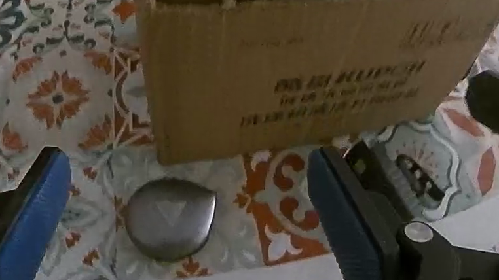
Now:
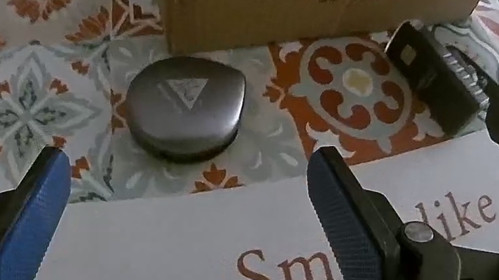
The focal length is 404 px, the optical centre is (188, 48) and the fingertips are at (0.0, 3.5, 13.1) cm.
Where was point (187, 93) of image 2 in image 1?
[170, 214]
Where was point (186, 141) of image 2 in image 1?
[169, 248]
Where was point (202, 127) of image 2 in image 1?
[181, 237]
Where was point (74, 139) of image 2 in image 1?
[86, 234]
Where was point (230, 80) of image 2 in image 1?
[204, 200]
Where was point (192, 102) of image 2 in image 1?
[174, 221]
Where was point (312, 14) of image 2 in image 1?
[279, 134]
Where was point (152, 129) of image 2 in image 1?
[144, 239]
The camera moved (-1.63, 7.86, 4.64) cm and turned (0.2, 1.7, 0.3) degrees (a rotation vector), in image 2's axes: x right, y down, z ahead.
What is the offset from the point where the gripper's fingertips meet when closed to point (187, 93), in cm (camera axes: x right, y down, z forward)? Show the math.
In image 1: (170, 214)
Lens distortion: too large to triangulate
Depth by eye ≈ 17.7 cm
Right of the camera = (x − centre x) × depth / focal length = (187 − 188) × 17.7 / 404 = 0.0 cm
Down from the camera = (y − centre y) × depth / focal length = (93 − 48) × 17.7 / 404 = 2.0 cm
Offset = (right, down, depth) − fingertips = (0.0, 2.0, 17.7) − (0.0, 3.5, 13.1) = (0.0, -1.5, 4.6) cm
Would closing now pinch that exact spot? no
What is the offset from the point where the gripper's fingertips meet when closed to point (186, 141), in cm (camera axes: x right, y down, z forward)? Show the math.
In image 1: (169, 248)
Lens distortion: too large to triangulate
Depth by eye ≈ 16.7 cm
Right of the camera = (x − centre x) × depth / focal length = (186 − 188) × 16.7 / 404 = -0.1 cm
Down from the camera = (y − centre y) × depth / focal length = (141 − 48) × 16.7 / 404 = 3.8 cm
Offset = (right, down, depth) − fingertips = (-0.1, 3.8, 16.7) − (0.0, 3.5, 13.1) = (-0.1, 0.3, 3.6) cm
Would closing now pinch that exact spot? no
